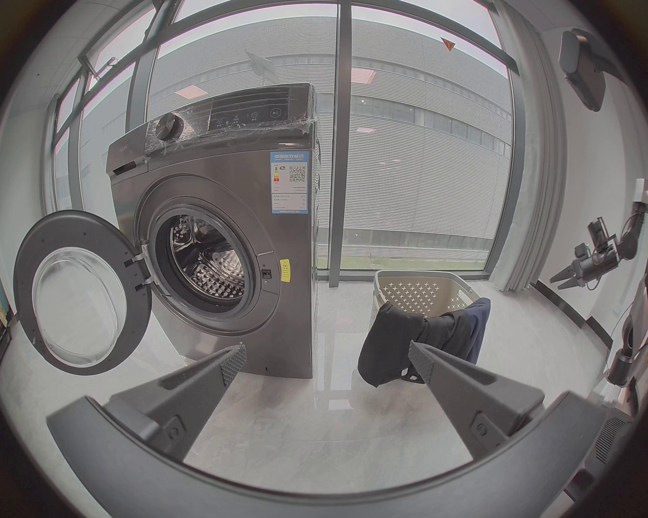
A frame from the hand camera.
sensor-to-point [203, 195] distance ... 30.5 cm.
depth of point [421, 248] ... 121.6 cm.
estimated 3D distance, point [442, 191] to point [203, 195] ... 133.7 cm.
